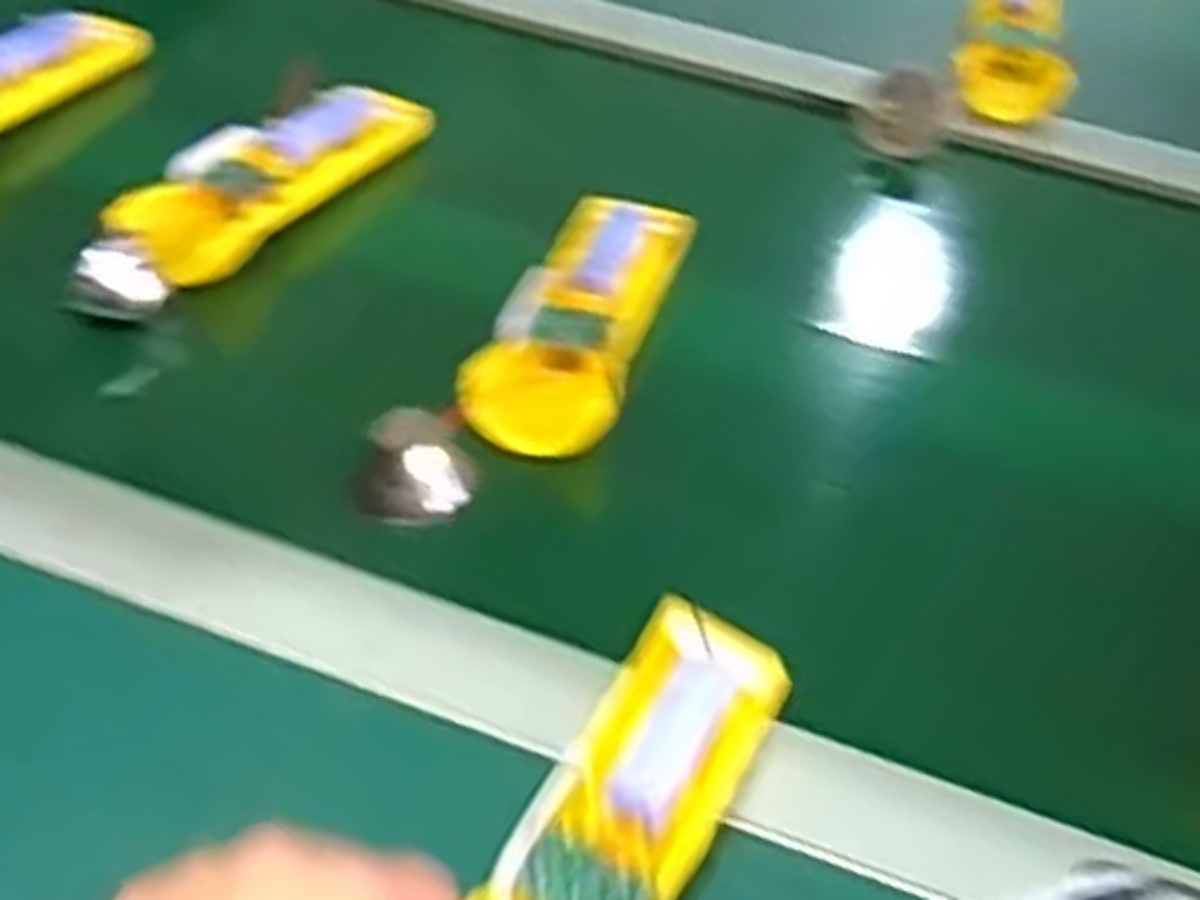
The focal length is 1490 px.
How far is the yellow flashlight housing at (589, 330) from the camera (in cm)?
60.7
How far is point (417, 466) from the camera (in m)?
0.53
